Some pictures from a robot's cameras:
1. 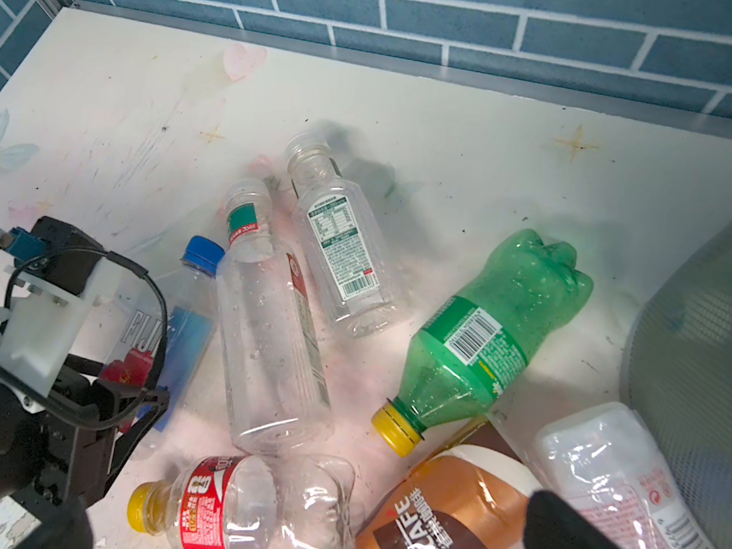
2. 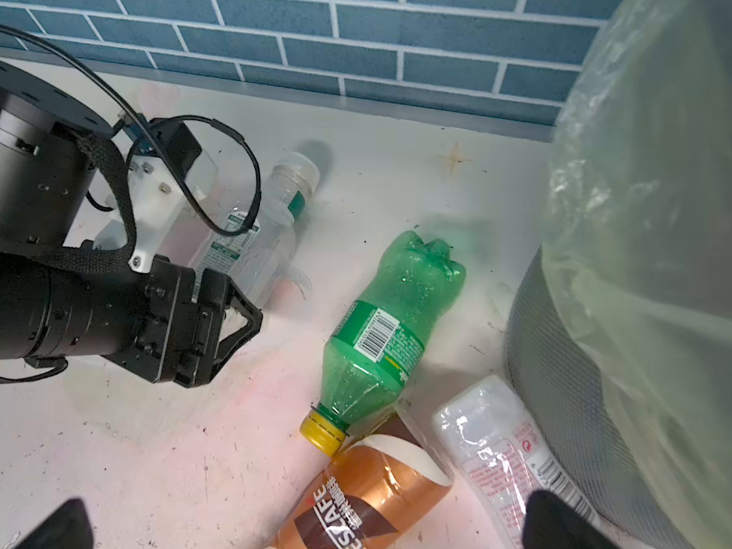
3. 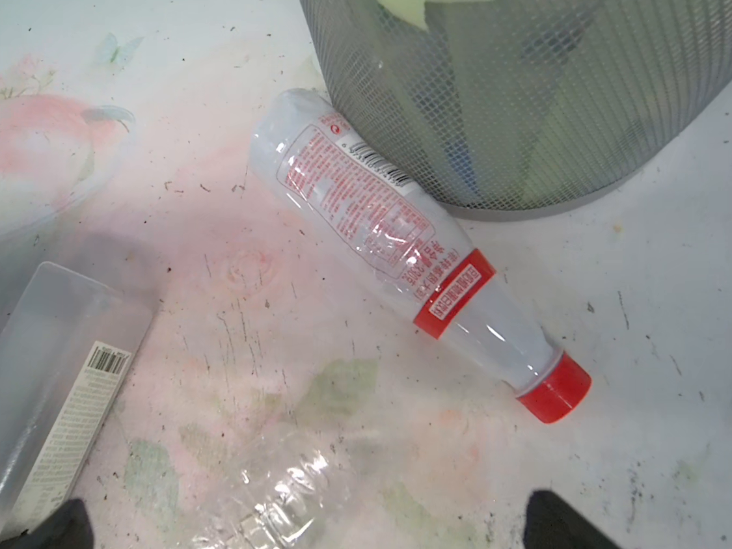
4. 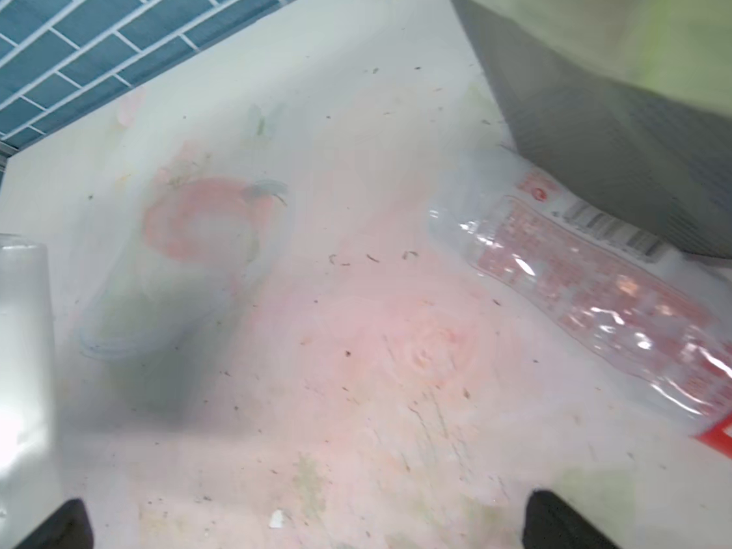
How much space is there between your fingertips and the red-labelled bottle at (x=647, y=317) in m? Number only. 0.144
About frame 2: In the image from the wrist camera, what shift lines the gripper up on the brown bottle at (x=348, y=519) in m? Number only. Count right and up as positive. 0.029, -0.154
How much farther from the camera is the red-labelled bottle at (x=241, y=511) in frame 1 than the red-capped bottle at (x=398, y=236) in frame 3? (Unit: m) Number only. 0.042
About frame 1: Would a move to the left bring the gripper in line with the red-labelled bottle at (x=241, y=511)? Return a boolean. True
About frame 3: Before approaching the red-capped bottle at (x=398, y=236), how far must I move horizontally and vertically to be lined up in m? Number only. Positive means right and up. 0.048, 0.005
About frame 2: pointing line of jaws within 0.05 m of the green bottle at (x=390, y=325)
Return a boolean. False
